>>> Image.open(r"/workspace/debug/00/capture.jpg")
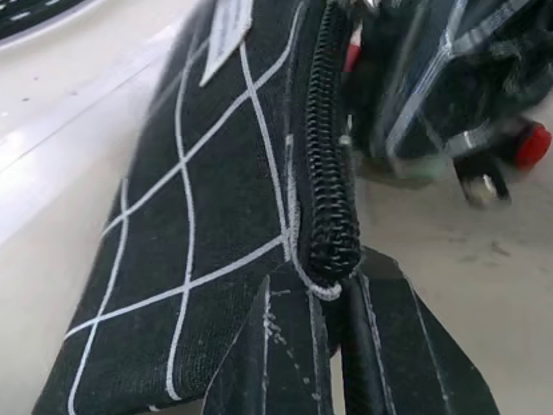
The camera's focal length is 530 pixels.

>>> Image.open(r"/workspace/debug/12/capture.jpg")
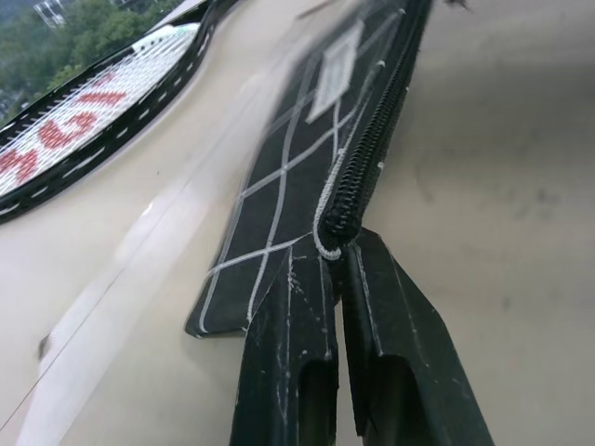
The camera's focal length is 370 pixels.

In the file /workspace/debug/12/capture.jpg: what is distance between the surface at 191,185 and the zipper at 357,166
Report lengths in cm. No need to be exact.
Best guess: 18 centimetres.
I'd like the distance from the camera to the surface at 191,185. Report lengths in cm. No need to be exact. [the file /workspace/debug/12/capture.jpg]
Approximately 25 centimetres.
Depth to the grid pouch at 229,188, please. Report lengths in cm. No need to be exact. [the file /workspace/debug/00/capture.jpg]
The camera is 14 centimetres from the grid pouch at 229,188.
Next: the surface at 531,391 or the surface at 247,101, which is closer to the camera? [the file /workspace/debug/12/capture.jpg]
Looks like the surface at 531,391.
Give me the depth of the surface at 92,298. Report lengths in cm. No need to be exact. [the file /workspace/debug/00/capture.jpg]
About 17 centimetres from the camera.
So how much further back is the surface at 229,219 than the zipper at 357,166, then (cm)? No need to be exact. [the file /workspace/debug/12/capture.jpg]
Roughly 11 centimetres.
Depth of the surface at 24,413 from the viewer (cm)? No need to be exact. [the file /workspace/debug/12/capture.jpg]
About 17 centimetres from the camera.
